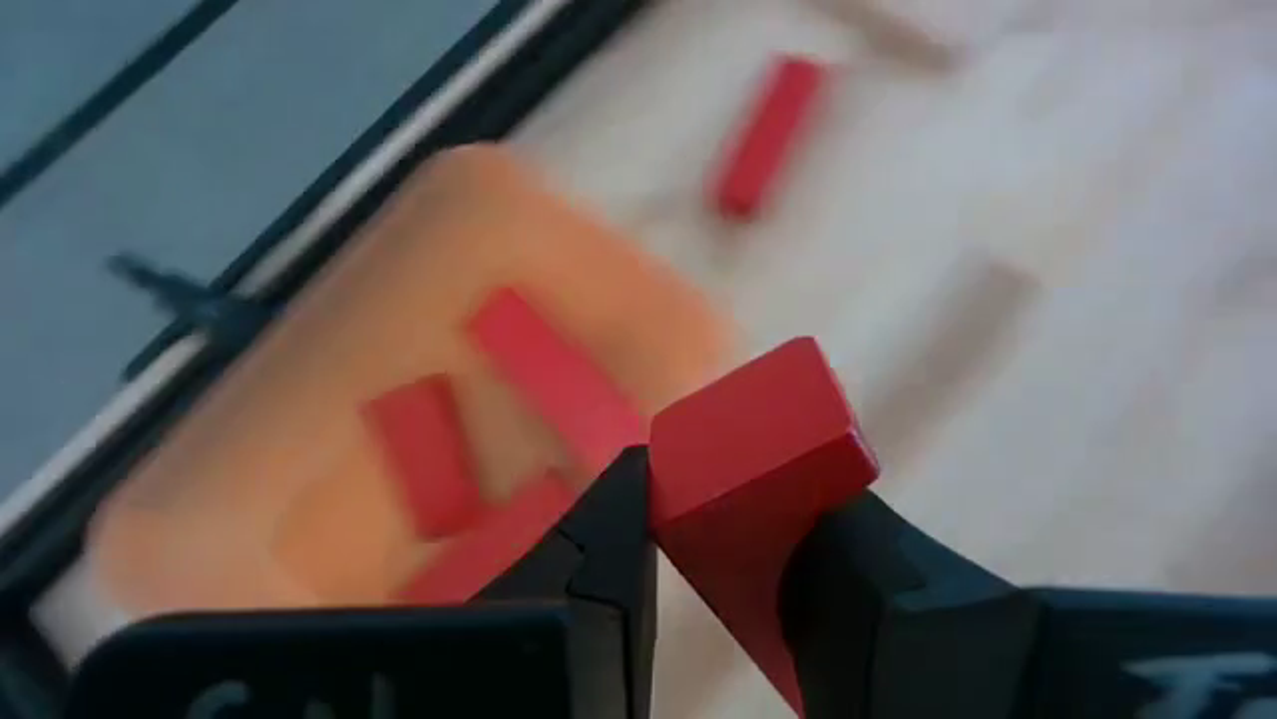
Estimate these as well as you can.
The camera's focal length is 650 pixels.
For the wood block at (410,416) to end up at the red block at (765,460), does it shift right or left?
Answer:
right
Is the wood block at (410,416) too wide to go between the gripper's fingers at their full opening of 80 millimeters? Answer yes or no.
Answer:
no
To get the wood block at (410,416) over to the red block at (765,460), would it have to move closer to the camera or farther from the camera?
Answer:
closer
